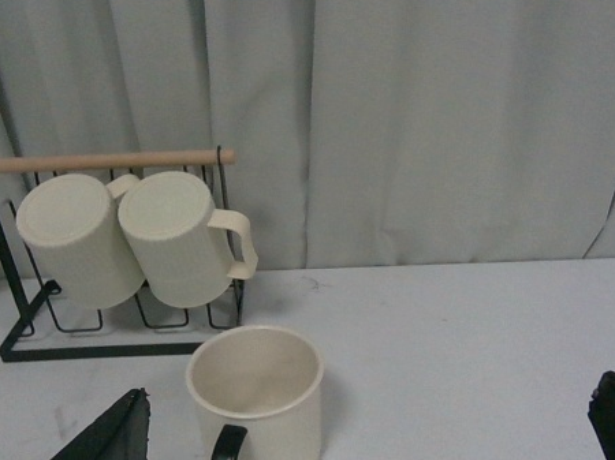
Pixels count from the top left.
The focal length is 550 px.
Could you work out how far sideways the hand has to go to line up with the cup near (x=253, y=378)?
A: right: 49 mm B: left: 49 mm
B
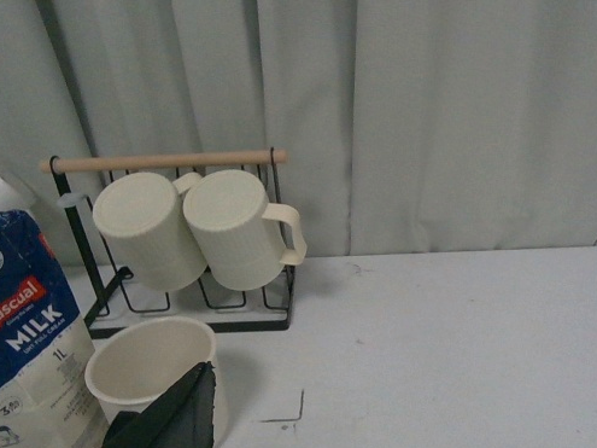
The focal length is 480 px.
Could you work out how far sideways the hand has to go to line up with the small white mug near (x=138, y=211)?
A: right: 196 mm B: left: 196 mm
B
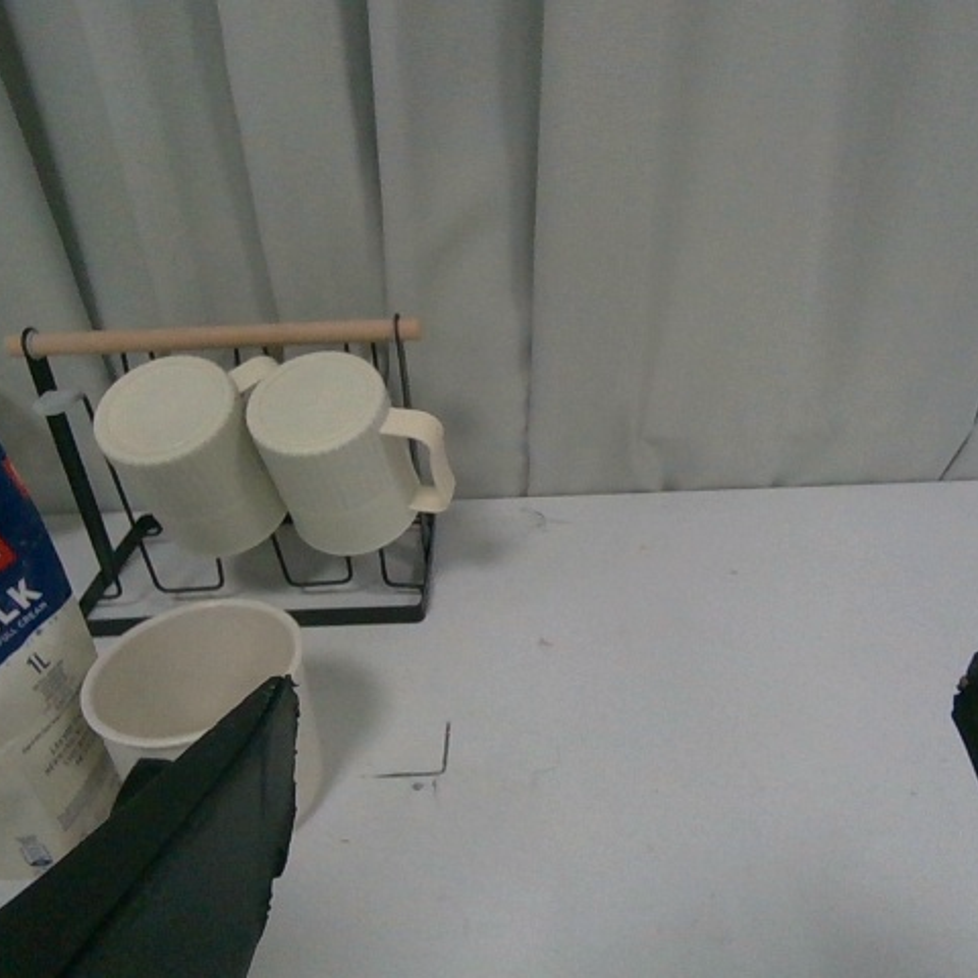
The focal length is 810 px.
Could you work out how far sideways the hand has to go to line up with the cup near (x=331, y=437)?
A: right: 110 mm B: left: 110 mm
B
